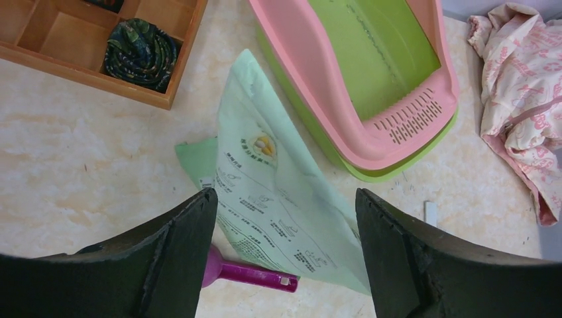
> Would the hand remain short of the magenta plastic scoop following a 9 centimeters forward move along its axis?
No
> Is the gripper more to the left than the magenta plastic scoop is?
No
> Determine whether the orange-brown compartmented wooden tray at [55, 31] is positioned to the right of the gripper in the frame.
No
